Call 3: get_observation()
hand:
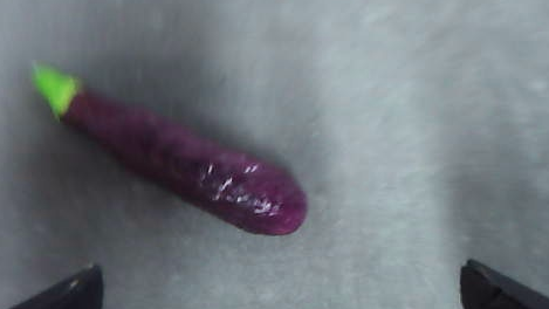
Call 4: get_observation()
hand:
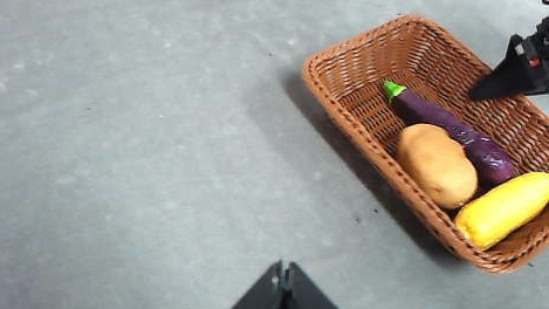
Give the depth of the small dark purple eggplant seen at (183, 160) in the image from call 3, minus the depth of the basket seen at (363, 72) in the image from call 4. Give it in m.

-0.308

